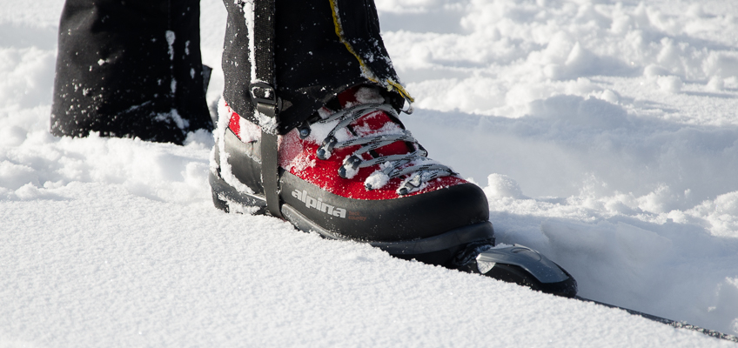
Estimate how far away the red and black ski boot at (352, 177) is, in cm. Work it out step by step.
Edge pixels: (217, 135), (489, 209)
True size ≈ 29.2 cm
Size in the image = √((489 − 217)² + (209 − 135)²) = 282 px
Focal length ≈ 3550 px
Distance = focal length × true size ÷ size in the image = 3550 × 29.2 ÷ 282 = 367.6 cm
